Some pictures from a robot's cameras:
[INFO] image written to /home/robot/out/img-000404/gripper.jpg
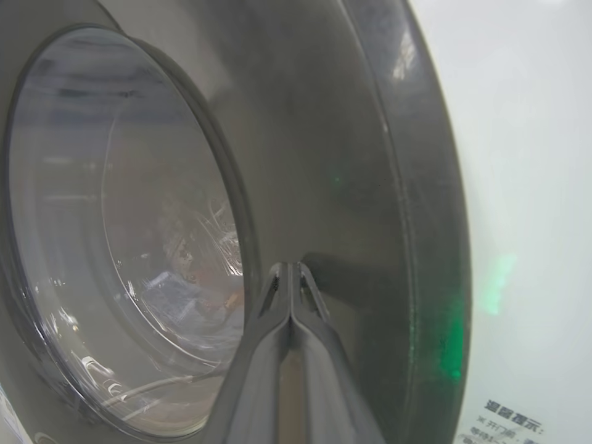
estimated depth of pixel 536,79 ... 8 centimetres.
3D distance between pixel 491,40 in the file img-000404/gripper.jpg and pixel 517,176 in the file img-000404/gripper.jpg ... 4 centimetres.
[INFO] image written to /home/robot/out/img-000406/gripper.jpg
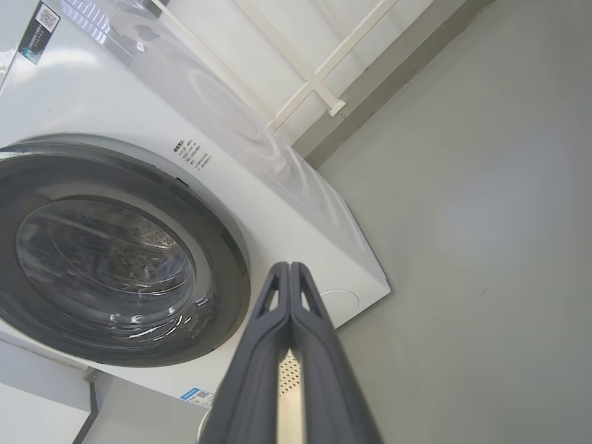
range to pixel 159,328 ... 51 centimetres.
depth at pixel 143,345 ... 51 centimetres.
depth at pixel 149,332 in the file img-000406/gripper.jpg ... 50 centimetres.
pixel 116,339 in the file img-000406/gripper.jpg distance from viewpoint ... 50 centimetres.
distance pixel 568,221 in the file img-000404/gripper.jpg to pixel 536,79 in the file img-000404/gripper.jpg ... 4 centimetres.
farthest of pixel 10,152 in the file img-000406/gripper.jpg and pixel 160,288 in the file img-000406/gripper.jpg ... Pixel 160,288 in the file img-000406/gripper.jpg.
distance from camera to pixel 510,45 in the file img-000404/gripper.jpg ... 9 centimetres.
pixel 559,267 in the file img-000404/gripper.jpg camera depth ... 9 centimetres.
